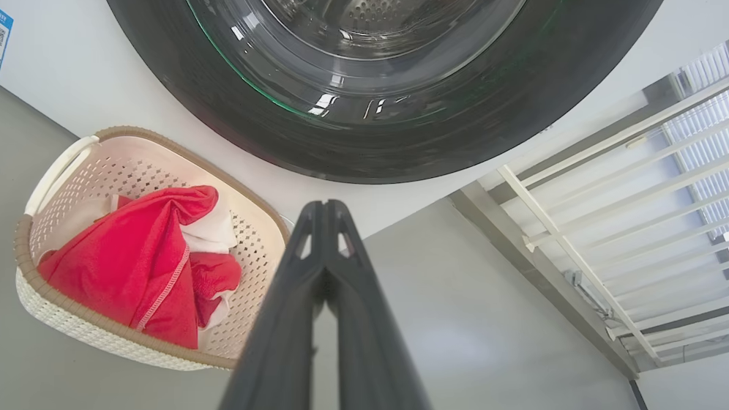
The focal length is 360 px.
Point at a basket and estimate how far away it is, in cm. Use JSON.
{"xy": [75, 167], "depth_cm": 37.7}
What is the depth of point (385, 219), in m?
0.536
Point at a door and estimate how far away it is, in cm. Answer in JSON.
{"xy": [587, 79], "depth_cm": 31.8}
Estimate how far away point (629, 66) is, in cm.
35.1
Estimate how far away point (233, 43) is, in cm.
36.3
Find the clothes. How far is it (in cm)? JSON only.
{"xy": [126, 263], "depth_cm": 37.4}
